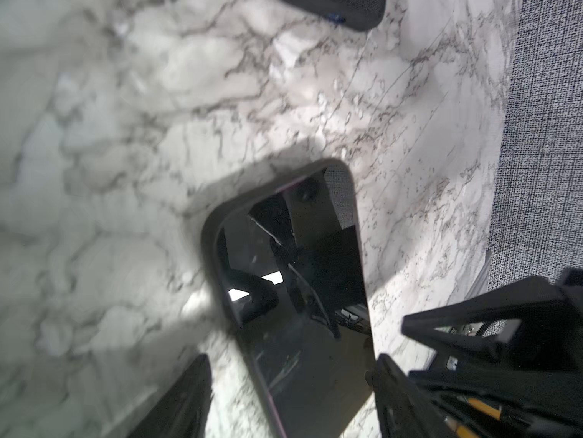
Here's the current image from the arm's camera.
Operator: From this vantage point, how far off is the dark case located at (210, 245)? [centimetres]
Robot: Approximately 8.3 cm.
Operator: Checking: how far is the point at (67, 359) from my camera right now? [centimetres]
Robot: Approximately 6.7 cm.
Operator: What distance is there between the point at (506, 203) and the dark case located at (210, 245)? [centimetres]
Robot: Approximately 65.8 cm.
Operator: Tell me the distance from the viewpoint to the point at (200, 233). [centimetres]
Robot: Approximately 8.8 cm.
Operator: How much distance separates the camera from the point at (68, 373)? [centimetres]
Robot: Approximately 6.7 cm.
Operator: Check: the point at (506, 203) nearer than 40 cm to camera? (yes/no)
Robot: No.
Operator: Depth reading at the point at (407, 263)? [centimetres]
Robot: Approximately 22.7 cm.
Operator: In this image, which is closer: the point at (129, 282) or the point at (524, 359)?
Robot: The point at (129, 282).
